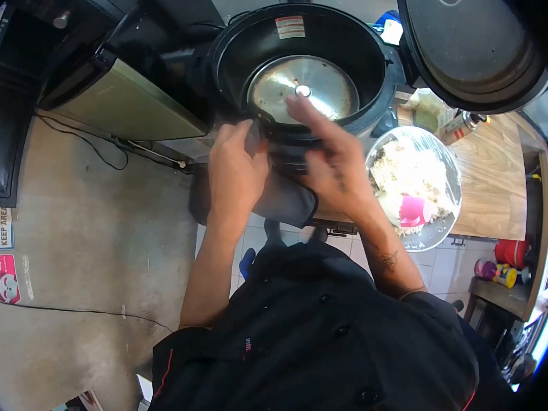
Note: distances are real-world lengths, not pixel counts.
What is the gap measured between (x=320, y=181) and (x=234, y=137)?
0.133 metres

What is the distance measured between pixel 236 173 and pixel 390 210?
0.408 m

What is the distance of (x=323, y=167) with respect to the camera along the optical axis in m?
0.256

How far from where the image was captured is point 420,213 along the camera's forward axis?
420mm

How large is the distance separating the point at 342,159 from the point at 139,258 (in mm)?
1147

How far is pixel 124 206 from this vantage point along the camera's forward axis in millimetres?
861

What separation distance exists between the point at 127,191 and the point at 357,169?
1.043 metres

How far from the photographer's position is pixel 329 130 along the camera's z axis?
0.233 meters

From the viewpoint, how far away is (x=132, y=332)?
34.07 inches

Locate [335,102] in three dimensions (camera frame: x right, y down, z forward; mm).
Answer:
(163, -261, 478)

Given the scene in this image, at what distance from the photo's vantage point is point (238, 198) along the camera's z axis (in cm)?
28.0

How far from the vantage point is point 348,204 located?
26.3 centimetres

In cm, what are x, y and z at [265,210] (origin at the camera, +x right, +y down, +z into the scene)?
(-2.5, 1.6, 64.1)

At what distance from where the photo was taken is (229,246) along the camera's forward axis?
0.972 feet

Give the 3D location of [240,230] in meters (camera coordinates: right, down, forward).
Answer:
(-0.048, 0.035, 0.294)

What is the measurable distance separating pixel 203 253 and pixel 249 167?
5.83 inches

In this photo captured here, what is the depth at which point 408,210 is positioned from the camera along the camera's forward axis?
17.16 inches
